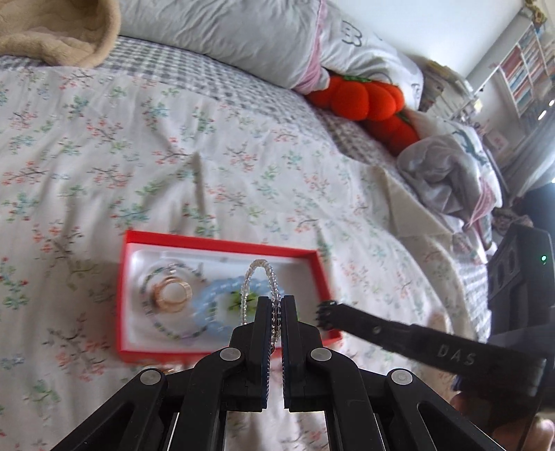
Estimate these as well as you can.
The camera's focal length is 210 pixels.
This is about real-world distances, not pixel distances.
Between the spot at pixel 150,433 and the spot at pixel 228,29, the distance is 700 millimeters.
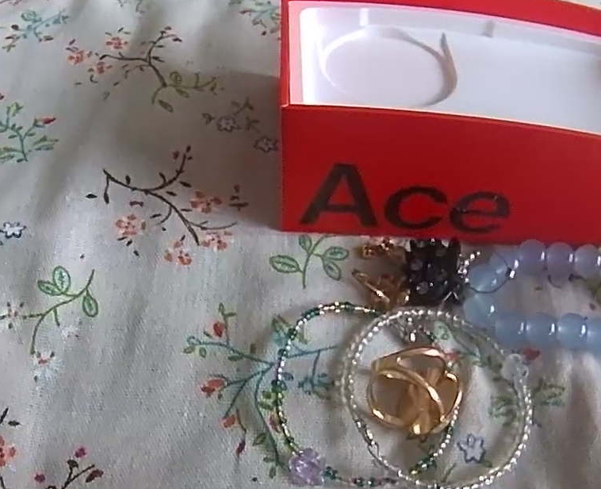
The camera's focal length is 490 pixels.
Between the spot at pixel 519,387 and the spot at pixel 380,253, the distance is 67 millimeters.
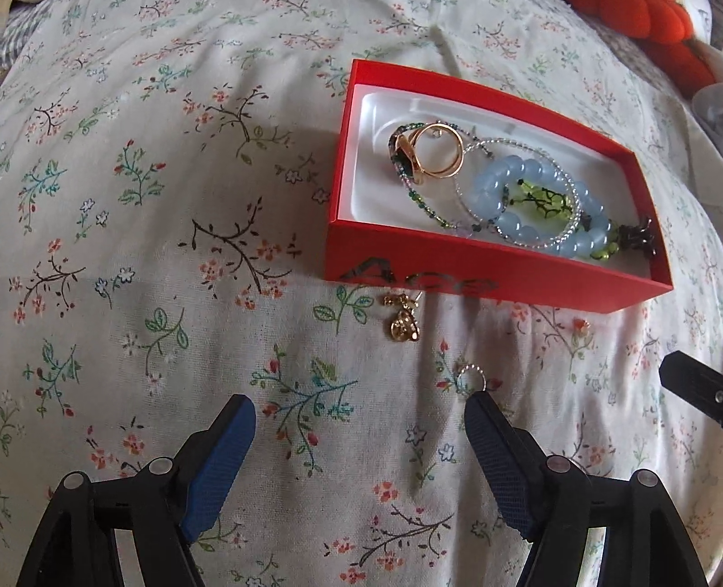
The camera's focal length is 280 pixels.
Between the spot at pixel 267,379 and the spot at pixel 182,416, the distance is 43 millimeters.
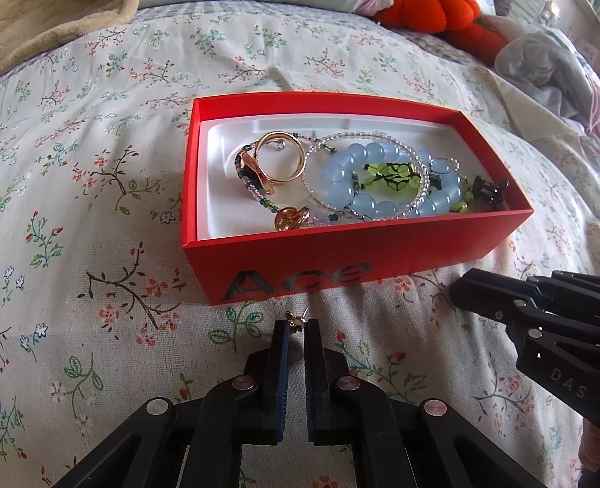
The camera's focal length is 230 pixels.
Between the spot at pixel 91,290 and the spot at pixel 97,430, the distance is 70 millimeters.
